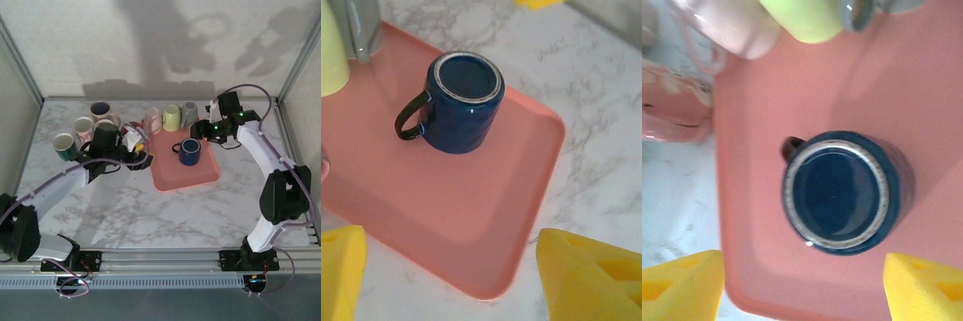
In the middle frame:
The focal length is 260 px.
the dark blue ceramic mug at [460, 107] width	8.1 cm.
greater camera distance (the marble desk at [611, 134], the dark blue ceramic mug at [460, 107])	The marble desk.
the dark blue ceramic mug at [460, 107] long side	11.5 cm.
